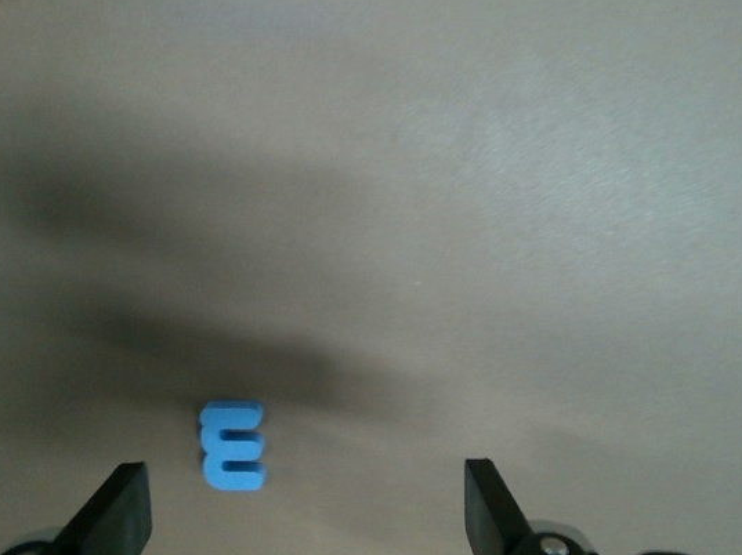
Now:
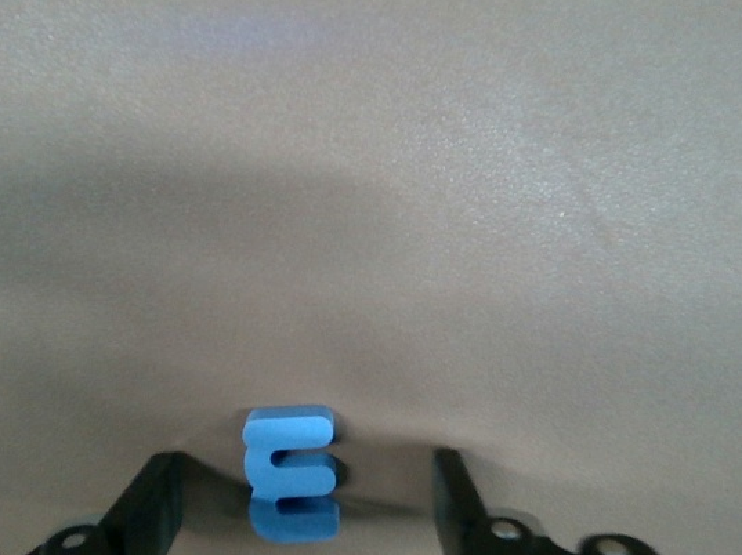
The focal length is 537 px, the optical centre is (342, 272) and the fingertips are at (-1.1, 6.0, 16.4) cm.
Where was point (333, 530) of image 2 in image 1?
[260, 484]
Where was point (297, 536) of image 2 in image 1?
[235, 486]
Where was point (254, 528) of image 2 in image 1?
[207, 479]
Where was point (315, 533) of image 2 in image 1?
[247, 485]
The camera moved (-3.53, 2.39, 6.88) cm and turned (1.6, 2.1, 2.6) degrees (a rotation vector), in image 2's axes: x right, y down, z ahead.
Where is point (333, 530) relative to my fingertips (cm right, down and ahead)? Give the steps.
Same point in image 1: (260, 484)
Lens distortion: small
Without the rotation = (260, 484) rotated by (-1.6, -2.1, -2.6) degrees = (249, 507)
Shift in x = 249 − 333 = -84 px
Pixels from centre = 249 − 342 = -93 px
Depth = (focal length × move right − pixels from centre × move ahead) / shift = (537 × (-3.53) − (-93) × 6.88) / (-84) = (-1895.61 − (-639.84)) / (-84) = -1255.77 / (-84) = 14.9 cm
Right of the camera = (x − centre x) × depth / focal length = (333 − 342) × 14.9 / 537 = -0.2 cm
Down from the camera = (y − centre y) × depth / focal length = (530 − 272) × 14.9 / 537 = 7.2 cm
Offset = (right, down, depth) − fingertips = (-0.2, 7.2, 14.9) − (-1.1, 6.0, 16.4) = (0.9, 1.2, -1.5) cm
Between the fingers? maybe
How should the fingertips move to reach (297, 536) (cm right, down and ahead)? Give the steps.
Same point in image 1: (235, 486)
Lens distortion: small
Without the rotation = (235, 486) rotated by (-1.6, -2.1, -2.6) degrees = (223, 511)
Shift in x = 223 − 297 = -74 px
Pixels from centre = 223 − 342 = -119 px
Depth = (focal length × move right − pixels from centre × move ahead) / shift = (537 × (-3.53) − (-119) × 6.88) / (-74) = (-1895.61 − (-818.72)) / (-74) = -1076.89 / (-74) = 14.6 cm
Right of the camera = (x − centre x) × depth / focal length = (297 − 342) × 14.6 / 537 = -1.2 cm
Down from the camera = (y − centre y) × depth / focal length = (536 − 272) × 14.6 / 537 = 7.2 cm
Offset = (right, down, depth) − fingertips = (-1.2, 7.2, 14.6) − (-1.1, 6.0, 16.4) = (-0.1, 1.2, -1.8) cm
Between the fingers? maybe
